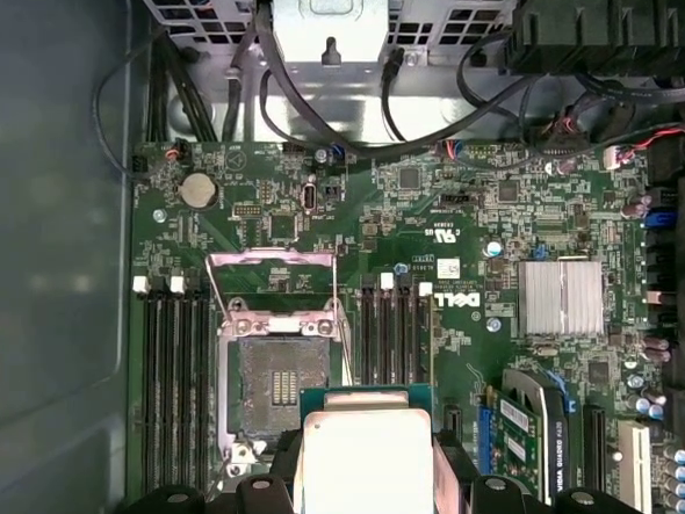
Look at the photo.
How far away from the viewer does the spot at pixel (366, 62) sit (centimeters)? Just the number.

19.3

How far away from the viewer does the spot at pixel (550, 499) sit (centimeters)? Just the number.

19.5

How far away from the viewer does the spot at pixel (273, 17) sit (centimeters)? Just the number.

19.3

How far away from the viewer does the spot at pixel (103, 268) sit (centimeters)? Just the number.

24.4

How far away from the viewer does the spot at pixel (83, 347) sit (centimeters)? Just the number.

22.4

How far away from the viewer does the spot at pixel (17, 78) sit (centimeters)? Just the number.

17.7

